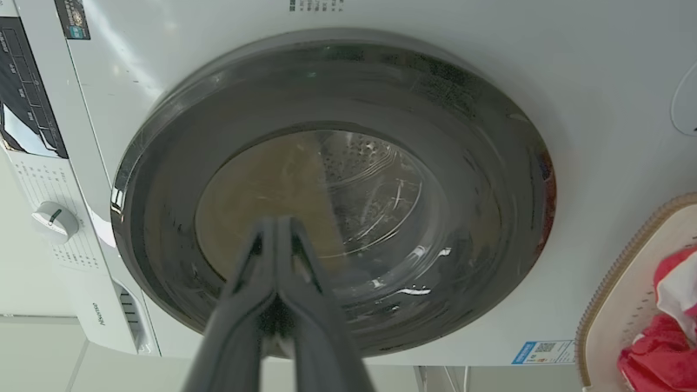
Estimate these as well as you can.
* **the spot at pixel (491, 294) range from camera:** 58 centimetres
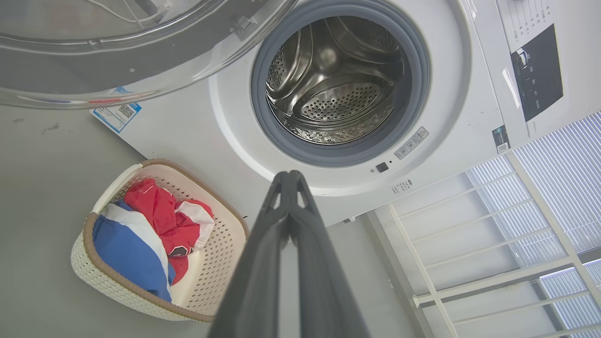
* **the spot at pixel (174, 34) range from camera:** 26 centimetres
